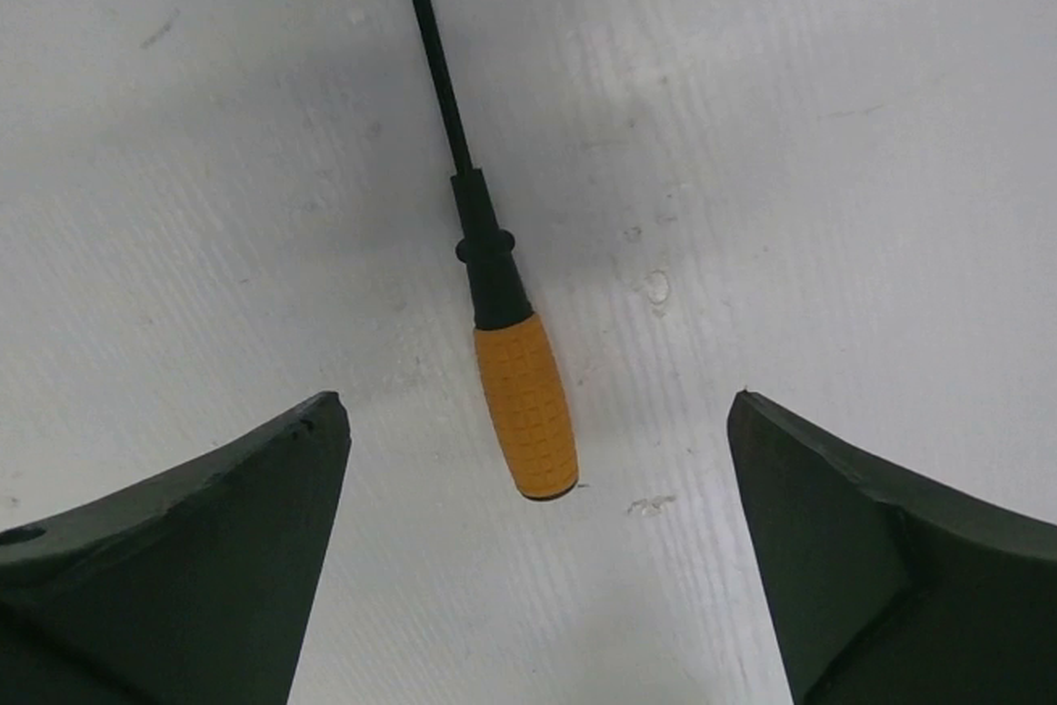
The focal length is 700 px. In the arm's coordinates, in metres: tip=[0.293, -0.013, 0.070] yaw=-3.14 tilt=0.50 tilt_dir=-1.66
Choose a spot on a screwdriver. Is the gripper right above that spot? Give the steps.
Screwdriver: pixel (518, 373)
Where the gripper would land: (533, 326)
Offset right in the image ≈ -0.004 m
Offset up in the image ≈ -0.012 m
Image right, in the arm's axes = (cos(yaw), sin(yaw)) = (cos(-3.14), sin(-3.14)) = (-1.000, -0.002)
Image up, in the arm's axes = (-sin(yaw), cos(yaw)) = (0.002, -1.000)
Move = offset right · image right + offset up · image up = -0.004 · (-1.000, -0.002) + (-0.012) · (0.002, -1.000) = (0.004, 0.012) m
Target = tip + move = (0.293, -0.013) + (0.004, 0.012) = (0.297, -0.001) m
Distance to move = √(0.004² + 0.012²) = 0.013 m
Lined up (within 0.02 m)? 0.013 < 0.02, so yes
